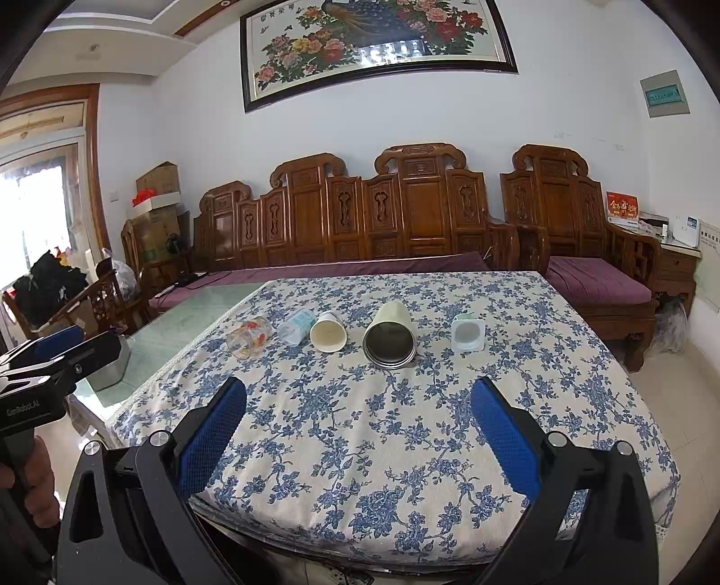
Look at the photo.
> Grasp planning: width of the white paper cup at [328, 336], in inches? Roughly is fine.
To grasp the white paper cup at [328, 336], the gripper must open about 3 in.
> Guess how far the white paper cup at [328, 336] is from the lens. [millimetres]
In camera coordinates, the white paper cup at [328, 336] has a depth of 547 mm.
